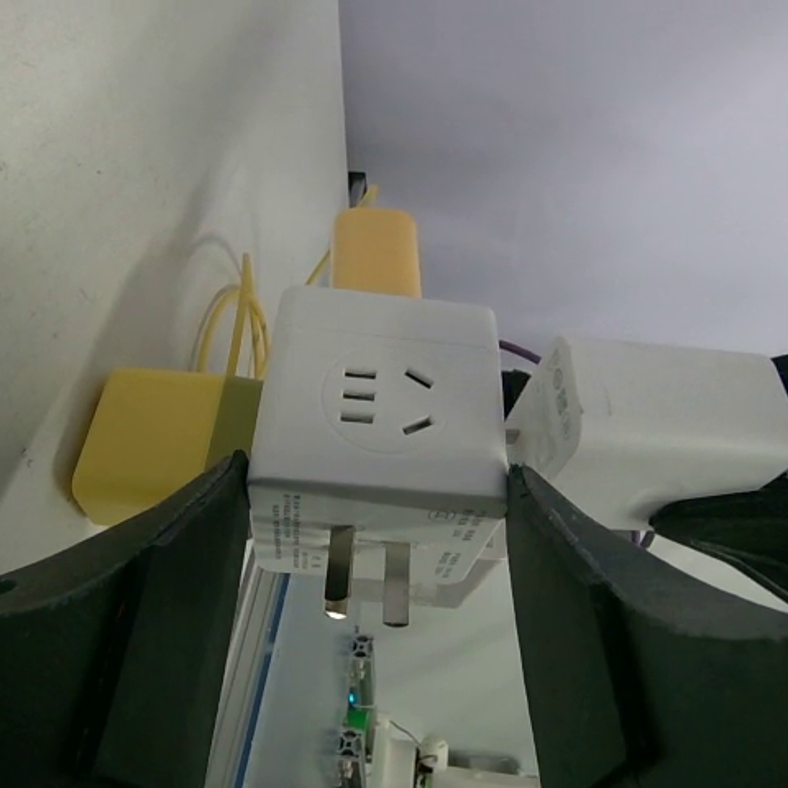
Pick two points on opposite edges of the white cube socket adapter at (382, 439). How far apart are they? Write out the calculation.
Actual span ≈ 7.4 cm
Edges: (366, 577), (400, 297)
Span in the image = sqrt((400 - 366)^2 + (577 - 297)^2) = 282 px
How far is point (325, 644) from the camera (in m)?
0.616
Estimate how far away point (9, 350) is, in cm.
14.0
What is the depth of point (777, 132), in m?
0.601
